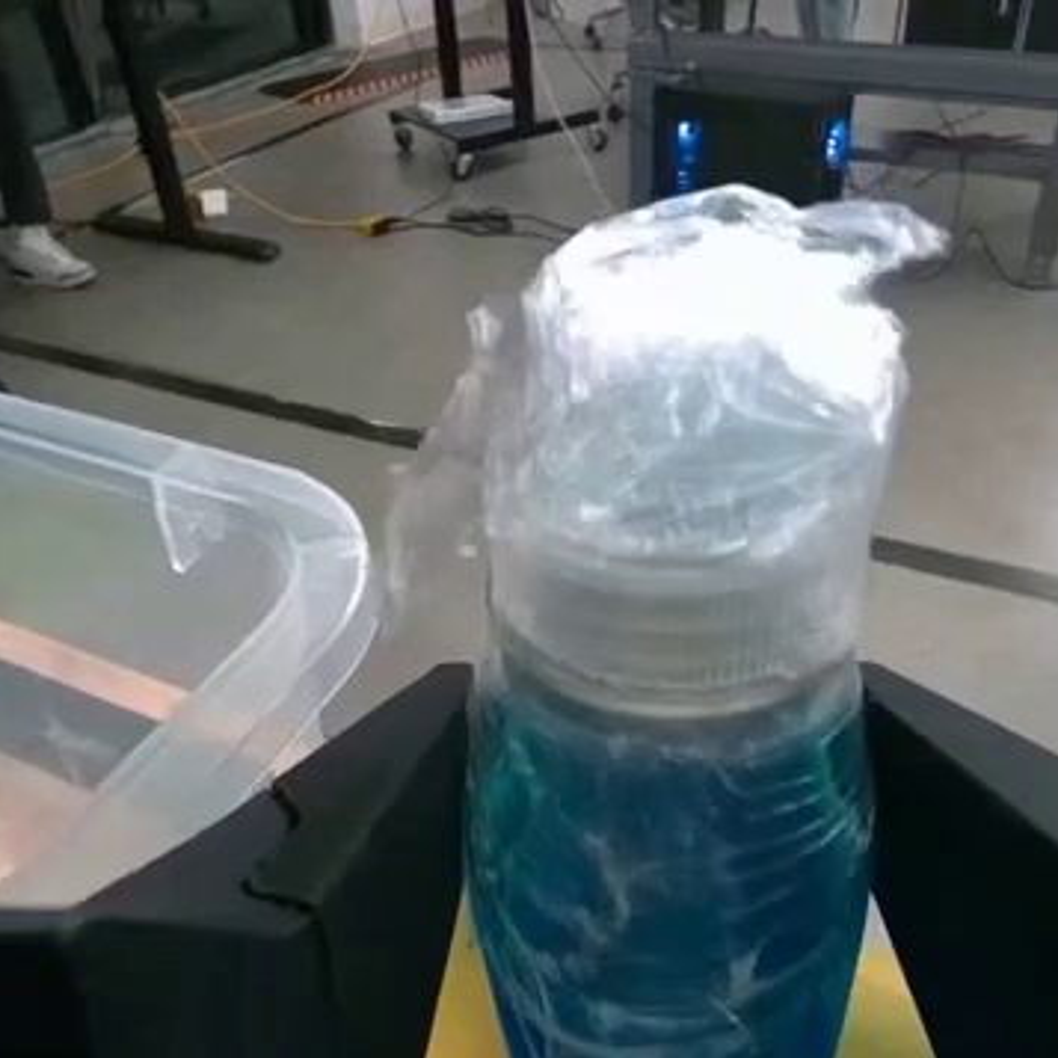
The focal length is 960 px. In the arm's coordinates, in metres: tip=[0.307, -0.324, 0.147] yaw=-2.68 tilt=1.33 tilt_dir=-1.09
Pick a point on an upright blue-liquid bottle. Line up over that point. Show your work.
Upright blue-liquid bottle: at (665, 887)
Spot straight below the gripper: (672, 696)
Gap right in the picture ≈ -0.003 m
Gap up in the picture ≈ -0.026 m
Picture right, in the arm's axes = (cos(yaw), sin(yaw)) = (cos(-2.68), sin(-2.68)) = (-0.895, -0.445)
Picture up, in the arm's axes = (-sin(yaw), cos(yaw)) = (0.445, -0.895)
Move = gap right * picture right + gap up * picture up = -0.003 * (-0.895, -0.445) + (-0.026) * (0.445, -0.895) = (-0.009, 0.025) m
New position = tip + move = (0.307, -0.324) + (-0.009, 0.025) = (0.298, -0.299) m
Distance to move = sqrt((-0.009)^2 + 0.025^2) = 0.027 m
Lined up before the move (within 0.02 m)? 0.027 >= 0.02, so no
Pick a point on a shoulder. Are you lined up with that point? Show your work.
Shoulder: at (561, 801)
Spot straight below the gripper: (672, 696)
Gap right in the picture ≈ -0.012 m
Gap up in the picture ≈ -0.022 m
Picture right, in the arm's axes = (cos(yaw), sin(yaw)) = (cos(-2.68), sin(-2.68)) = (-0.895, -0.445)
Picture up, in the arm's axes = (-sin(yaw), cos(yaw)) = (0.445, -0.895)
Move = gap right * picture right + gap up * picture up = -0.012 * (-0.895, -0.445) + (-0.022) * (0.445, -0.895) = (0.001, 0.025) m
New position = tip + move = (0.307, -0.324) + (0.001, 0.025) = (0.308, -0.299) m
Distance to move = sqrt(0.001^2 + 0.025^2) = 0.025 m
Lined up (within 0.02 m)? 0.025 >= 0.02, so no
